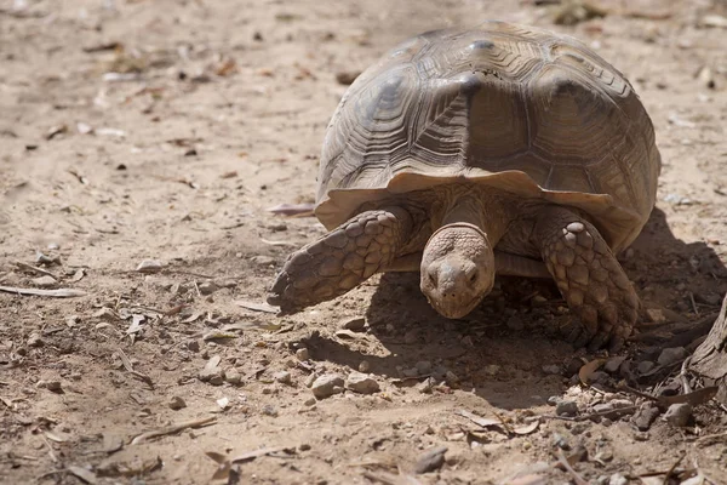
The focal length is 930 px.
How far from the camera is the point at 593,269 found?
402cm

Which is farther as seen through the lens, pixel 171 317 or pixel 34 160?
pixel 34 160

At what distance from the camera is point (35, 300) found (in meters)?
4.21

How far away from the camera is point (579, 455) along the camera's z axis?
318cm

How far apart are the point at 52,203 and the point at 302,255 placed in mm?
2017

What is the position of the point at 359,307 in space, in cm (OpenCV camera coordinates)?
(-2, 31, 449)

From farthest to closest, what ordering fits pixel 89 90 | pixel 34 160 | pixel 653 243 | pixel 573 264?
pixel 89 90 → pixel 34 160 → pixel 653 243 → pixel 573 264

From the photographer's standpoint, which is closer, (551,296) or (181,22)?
(551,296)

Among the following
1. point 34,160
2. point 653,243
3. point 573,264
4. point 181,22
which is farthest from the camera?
point 181,22

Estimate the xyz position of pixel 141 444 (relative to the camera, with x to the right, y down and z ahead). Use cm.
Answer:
(-77, 70, 321)

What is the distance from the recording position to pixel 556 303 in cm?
451

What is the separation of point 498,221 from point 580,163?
17.8 inches

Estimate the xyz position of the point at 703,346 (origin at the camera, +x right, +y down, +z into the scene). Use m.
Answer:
(1.32, 0.40, 3.59)

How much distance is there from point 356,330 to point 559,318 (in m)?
0.96

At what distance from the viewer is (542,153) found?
413 cm

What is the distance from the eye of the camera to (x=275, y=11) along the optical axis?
31.3 ft

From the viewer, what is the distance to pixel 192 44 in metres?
8.65

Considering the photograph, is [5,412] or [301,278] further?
[301,278]

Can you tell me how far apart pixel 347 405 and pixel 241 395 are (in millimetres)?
419

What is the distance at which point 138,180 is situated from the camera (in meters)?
5.89

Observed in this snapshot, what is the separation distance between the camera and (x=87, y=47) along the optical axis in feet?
28.4

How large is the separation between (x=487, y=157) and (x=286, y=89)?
12.2 ft

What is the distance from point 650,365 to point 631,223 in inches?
33.1
